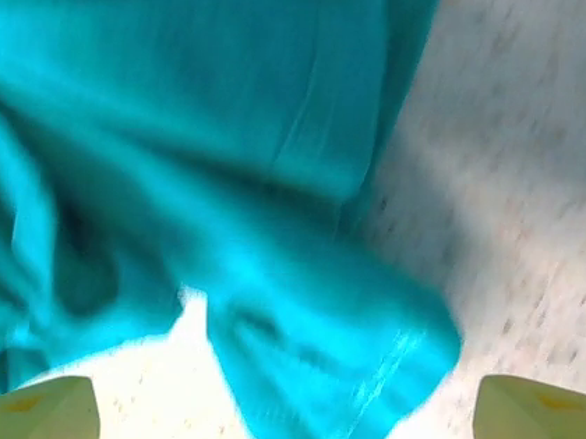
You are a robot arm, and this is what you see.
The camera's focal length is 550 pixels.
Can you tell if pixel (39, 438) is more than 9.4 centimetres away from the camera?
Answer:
No.
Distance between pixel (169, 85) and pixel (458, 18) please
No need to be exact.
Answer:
9 centimetres.
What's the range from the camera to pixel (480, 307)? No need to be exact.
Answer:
16 centimetres.
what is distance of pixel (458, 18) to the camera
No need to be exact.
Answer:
15 centimetres.
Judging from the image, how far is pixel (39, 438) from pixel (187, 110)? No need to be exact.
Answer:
7 centimetres.
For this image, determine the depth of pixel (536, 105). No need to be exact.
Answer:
15 centimetres.
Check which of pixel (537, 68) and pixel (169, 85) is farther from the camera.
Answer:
Pixel (537, 68).
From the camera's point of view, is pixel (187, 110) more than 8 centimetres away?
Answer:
Yes.
